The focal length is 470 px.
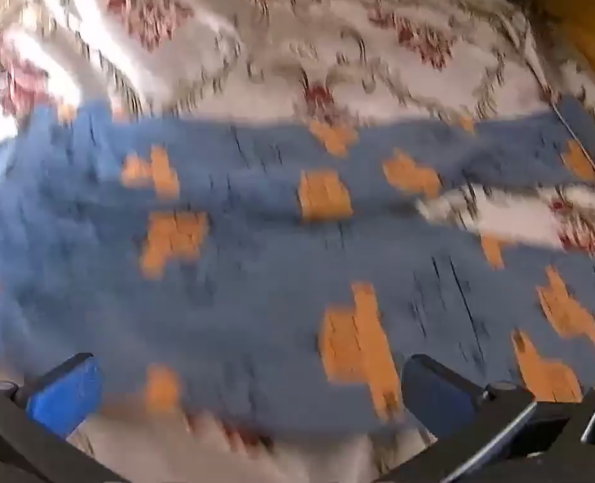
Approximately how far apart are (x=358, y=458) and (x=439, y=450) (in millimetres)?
182

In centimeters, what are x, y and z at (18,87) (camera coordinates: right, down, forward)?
(-24.3, -13.9, 34.7)

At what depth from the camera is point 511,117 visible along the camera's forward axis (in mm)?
596

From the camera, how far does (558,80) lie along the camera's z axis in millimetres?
630

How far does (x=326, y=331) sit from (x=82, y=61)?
0.38 metres

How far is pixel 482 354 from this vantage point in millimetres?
295

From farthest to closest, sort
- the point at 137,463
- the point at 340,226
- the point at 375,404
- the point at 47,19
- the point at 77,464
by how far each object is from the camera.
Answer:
the point at 47,19 > the point at 340,226 > the point at 375,404 > the point at 137,463 > the point at 77,464

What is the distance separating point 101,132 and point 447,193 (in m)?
0.32

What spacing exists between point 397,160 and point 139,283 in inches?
10.55

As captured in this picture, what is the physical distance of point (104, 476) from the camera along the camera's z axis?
0.197 feet

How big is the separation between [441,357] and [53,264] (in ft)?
0.82

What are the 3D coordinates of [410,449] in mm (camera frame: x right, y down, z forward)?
(64, 114, 236)

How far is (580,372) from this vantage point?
0.29m

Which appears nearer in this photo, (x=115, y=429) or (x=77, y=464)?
(x=77, y=464)

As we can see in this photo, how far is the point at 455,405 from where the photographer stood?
0.10 meters

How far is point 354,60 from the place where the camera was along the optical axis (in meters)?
0.60

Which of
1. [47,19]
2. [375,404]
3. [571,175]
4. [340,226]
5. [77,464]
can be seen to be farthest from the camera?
[571,175]

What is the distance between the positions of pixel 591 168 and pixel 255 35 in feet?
1.56

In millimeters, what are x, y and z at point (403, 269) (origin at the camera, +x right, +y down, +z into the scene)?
(79, 21, 345)

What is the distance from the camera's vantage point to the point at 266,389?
0.25m

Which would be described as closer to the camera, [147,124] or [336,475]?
[336,475]

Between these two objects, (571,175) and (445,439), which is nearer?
(445,439)

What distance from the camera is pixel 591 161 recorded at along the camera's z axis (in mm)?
520
